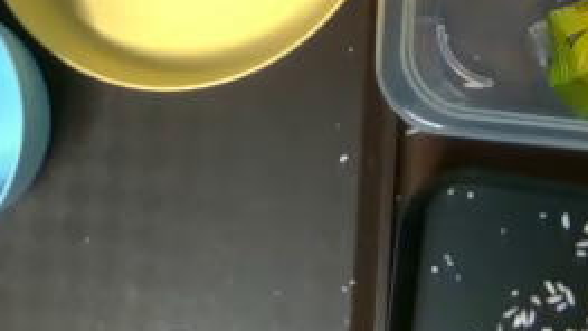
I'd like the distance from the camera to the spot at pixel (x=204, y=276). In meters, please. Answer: 0.323
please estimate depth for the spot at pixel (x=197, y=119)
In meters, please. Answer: 0.317
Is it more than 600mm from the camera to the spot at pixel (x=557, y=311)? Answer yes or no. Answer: No.
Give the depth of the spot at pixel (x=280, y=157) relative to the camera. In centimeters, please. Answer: 31.3
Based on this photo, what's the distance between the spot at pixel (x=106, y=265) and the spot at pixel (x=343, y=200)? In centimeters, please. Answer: 11.2
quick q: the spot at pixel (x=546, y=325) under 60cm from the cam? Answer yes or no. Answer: Yes.
